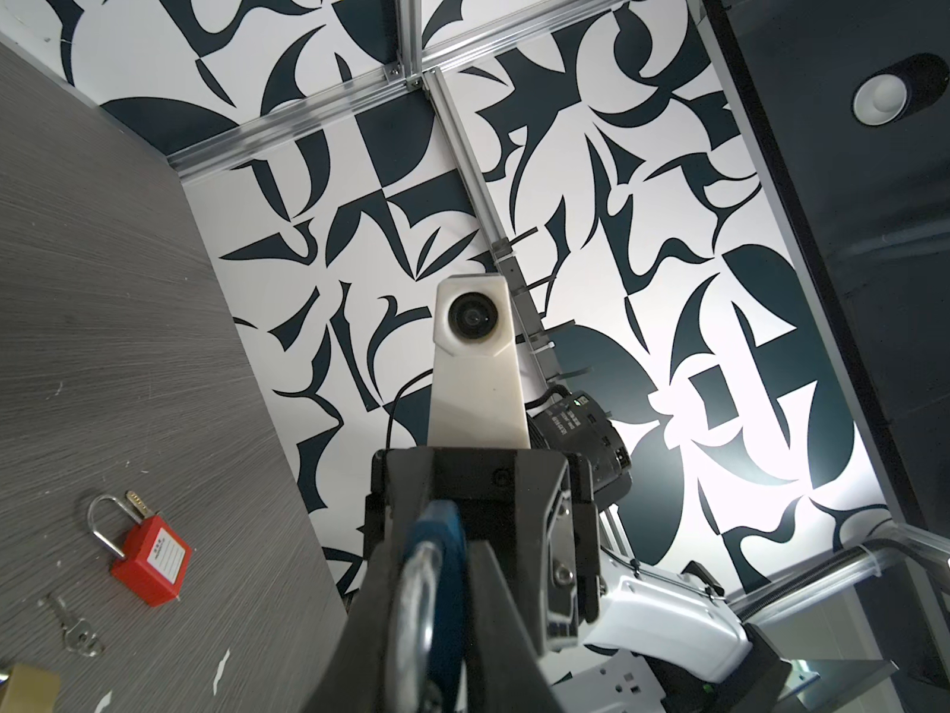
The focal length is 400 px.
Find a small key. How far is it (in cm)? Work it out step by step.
Position in the image: (79, 634)
Opposite edges: (49, 594), (91, 656)
Span in pixels = √((91 − 49)² + (656 − 594)²) = 75 px
Actual span ≈ 4.3 cm
Distance from the camera = focal length × actual span / span in pixels = 400 × 4.3 / 75 = 22.9 cm
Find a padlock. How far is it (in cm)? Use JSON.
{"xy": [150, 568], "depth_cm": 27.9}
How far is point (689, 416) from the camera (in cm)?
70.0
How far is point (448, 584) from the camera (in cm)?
7.4
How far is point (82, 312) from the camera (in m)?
0.334
